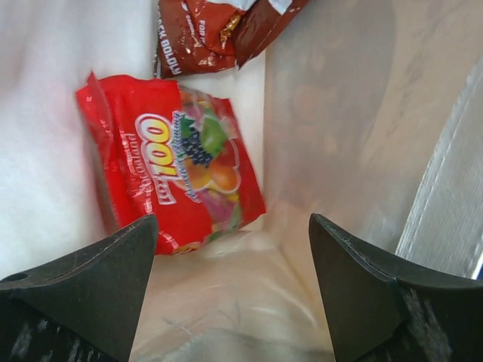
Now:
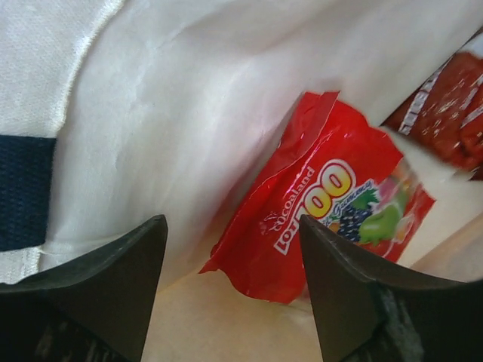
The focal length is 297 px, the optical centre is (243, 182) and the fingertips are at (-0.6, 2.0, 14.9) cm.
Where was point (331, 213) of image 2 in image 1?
[175, 153]
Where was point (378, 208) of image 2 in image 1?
[198, 125]
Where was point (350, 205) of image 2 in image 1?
[181, 138]
